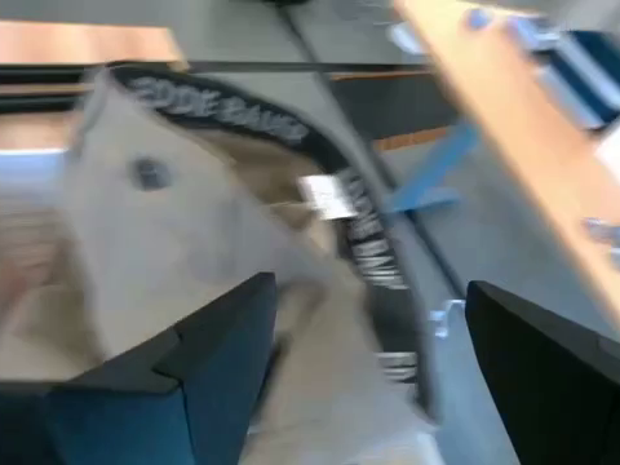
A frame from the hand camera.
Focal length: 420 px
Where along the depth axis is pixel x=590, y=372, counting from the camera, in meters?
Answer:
about 0.06 meters
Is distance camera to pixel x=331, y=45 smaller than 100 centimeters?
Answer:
no
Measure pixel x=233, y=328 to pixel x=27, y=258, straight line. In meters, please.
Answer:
about 0.38 meters
